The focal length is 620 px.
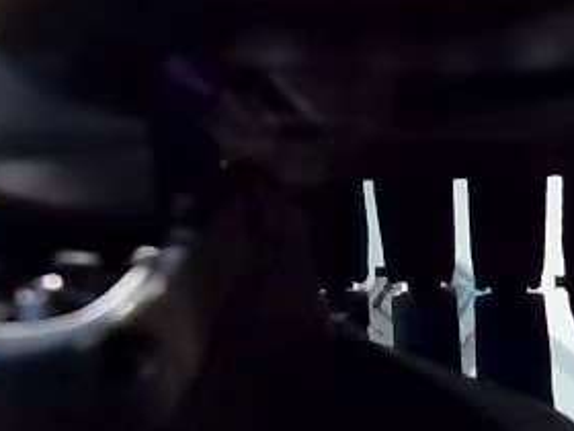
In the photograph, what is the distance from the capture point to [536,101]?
0.053 metres

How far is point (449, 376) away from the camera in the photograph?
0.215ft

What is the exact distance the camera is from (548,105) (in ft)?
0.176

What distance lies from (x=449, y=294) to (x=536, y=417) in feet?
0.231

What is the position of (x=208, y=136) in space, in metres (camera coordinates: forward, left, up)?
(0.055, 0.006, 0.006)

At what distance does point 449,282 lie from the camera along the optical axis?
136 millimetres

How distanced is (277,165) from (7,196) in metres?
0.022

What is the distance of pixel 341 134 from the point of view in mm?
57

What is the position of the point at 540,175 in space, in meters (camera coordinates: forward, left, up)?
(0.113, -0.048, 0.008)

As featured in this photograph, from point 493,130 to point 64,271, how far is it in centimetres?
3.8

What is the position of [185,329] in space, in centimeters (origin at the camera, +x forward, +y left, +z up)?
(4.8, 0.8, -0.9)

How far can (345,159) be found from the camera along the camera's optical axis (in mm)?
71

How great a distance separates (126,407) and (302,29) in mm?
31

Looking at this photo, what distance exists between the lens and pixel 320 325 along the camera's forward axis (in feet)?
0.199

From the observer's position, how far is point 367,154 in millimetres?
70

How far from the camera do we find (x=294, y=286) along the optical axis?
59mm
